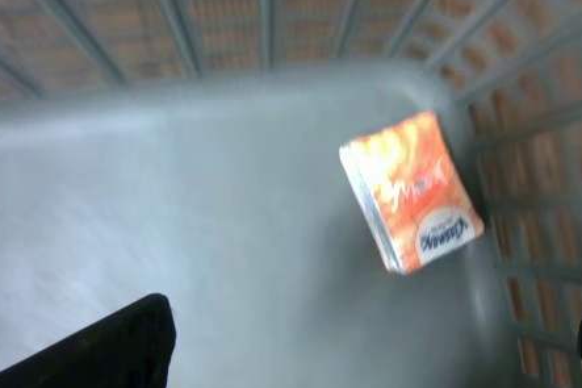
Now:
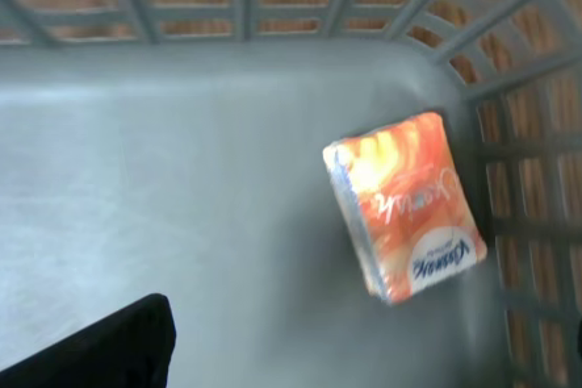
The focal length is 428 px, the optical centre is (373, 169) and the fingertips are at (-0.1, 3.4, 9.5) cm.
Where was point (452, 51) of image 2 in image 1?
[442, 60]
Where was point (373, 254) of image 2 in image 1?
[387, 233]
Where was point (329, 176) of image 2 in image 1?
[345, 172]
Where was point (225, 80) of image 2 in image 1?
[256, 103]
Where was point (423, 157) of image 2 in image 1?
[422, 150]
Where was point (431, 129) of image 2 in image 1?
[427, 127]
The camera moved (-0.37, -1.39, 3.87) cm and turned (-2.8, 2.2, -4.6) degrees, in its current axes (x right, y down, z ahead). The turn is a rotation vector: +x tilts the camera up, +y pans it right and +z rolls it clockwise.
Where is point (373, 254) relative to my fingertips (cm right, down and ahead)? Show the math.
Match in image 1: (387, 233)
Lens distortion: small
Corrected for the turn = (387, 233) rotated by (2.8, -2.2, 4.6) degrees = (366, 212)
Shift in y = 212 - 254 = -42 px
Pixels from centre = 212 - 169 = 43 px
Depth = (focal length * move down - pixels from centre * move ahead) / shift = (428 * (-1.39) - 43 * 3.87) / (-42) = (-594.92 - 166.41) / (-42) = -761.33 / (-42) = 18.1 cm
Right of the camera = (x - centre x) * depth / focal length = (373 - 373) * 18.1 / 428 = 0.0 cm
Down from the camera = (y - centre y) * depth / focal length = (254 - 169) * 18.1 / 428 = 3.6 cm
From the fingertips = (right, down, depth) - fingertips = (0.0, 3.6, 18.1) - (-0.1, 3.4, 9.5) = (0.1, 0.2, 8.6) cm
If I closed now, would that point be between the fingertips? no
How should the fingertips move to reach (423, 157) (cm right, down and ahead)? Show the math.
Match in image 1: (422, 150)
Lens distortion: small
Corrected for the turn = (422, 150) rotated by (2.8, -2.2, 4.6) degrees = (408, 132)
Shift in y = 132 - 157 = -25 px
Pixels from centre = 132 - 169 = -37 px
Depth = (focal length * move down - pixels from centre * move ahead) / shift = (428 * (-1.39) - (-37) * 3.87) / (-25) = (-594.92 - (-143.19)) / (-25) = -451.73 / (-25) = 18.1 cm
Right of the camera = (x - centre x) * depth / focal length = (423 - 373) * 18.1 / 428 = 2.1 cm
Down from the camera = (y - centre y) * depth / focal length = (157 - 169) * 18.1 / 428 = -0.5 cm
From the fingertips = (right, down, depth) - fingertips = (2.1, -0.5, 18.1) - (-0.1, 3.4, 9.5) = (2.2, -3.9, 8.6) cm
If I closed now, would that point be between the fingertips? no
